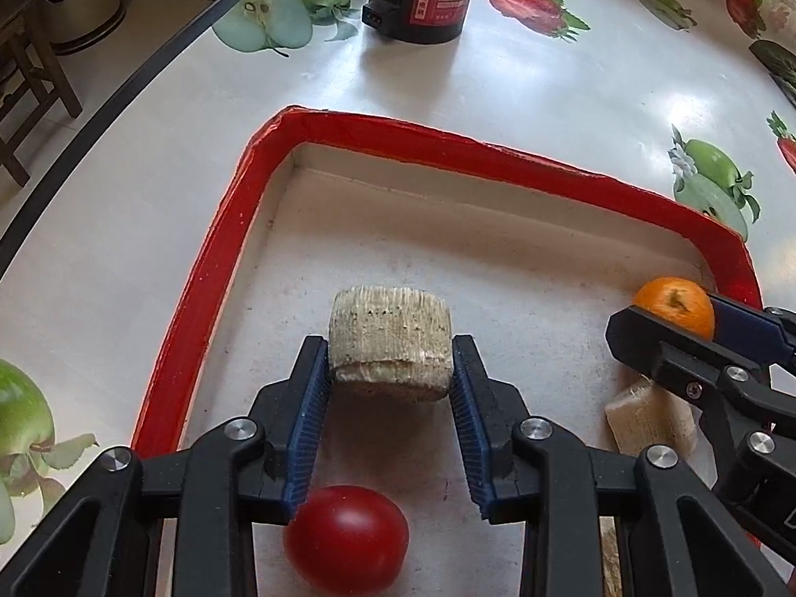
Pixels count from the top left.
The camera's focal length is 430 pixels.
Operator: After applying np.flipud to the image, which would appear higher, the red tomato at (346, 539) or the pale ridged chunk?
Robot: the red tomato
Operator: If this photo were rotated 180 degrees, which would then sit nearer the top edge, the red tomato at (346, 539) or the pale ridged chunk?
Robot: the red tomato
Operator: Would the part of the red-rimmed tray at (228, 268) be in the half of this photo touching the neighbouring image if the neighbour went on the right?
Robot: no
